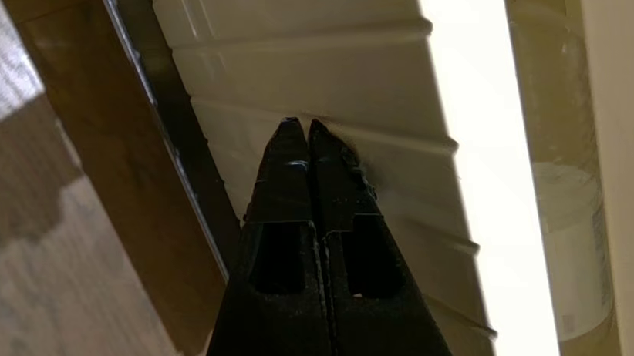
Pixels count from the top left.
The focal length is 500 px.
Measure the surface at (119, 320) to the surface at (97, 145), straight line. Use mm. Digits only.
=> 185
In this picture, how far from the camera is the surface at (119, 320)? Use mm. Digits only.
=> 493
Depth of the surface at (71, 331) from the viewer? Use mm. Digits only.
=> 469
Estimate how far from the lens the surface at (97, 145) is. Use mm. Digits only.
=> 447
Estimate depth: the surface at (25, 314). Use mm. Digits only.
=> 444
Camera distance of the surface at (56, 215)? Use mm. Digits only.
=> 440
